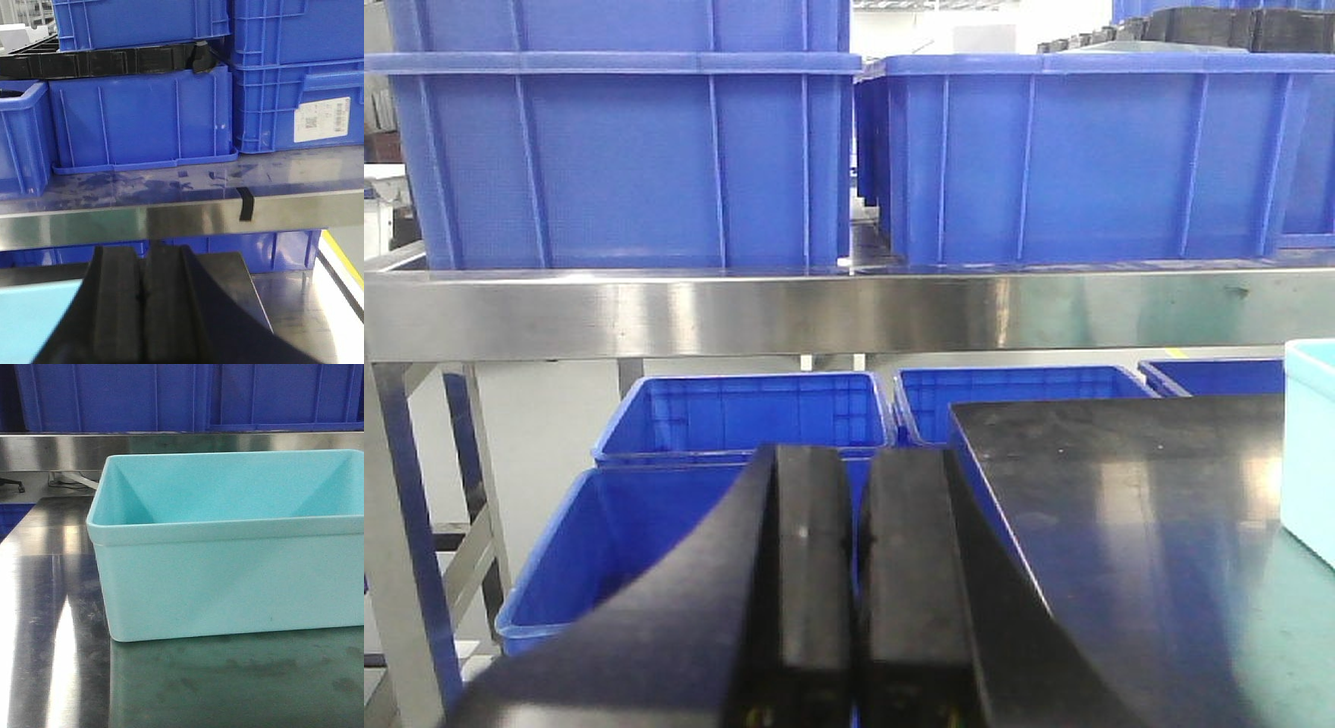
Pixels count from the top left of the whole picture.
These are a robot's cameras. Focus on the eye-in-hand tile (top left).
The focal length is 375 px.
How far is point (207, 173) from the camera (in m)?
0.657
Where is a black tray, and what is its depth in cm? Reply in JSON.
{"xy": [103, 60], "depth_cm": 63.7}
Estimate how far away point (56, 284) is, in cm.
40.7
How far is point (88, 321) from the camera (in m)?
0.084
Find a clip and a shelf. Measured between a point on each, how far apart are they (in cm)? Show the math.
Clip: pixel (202, 58), depth ≈ 64.3 cm
Shelf: pixel (88, 223), depth ≈ 55.7 cm
Offset across the image ≈ 32.5 cm
Depth offset = 64.3 - 55.7 = 8.6 cm
Straight-line distance = √(offset across the image² + depth offset²) = √(32.5² + 8.6²) = 33.6 cm
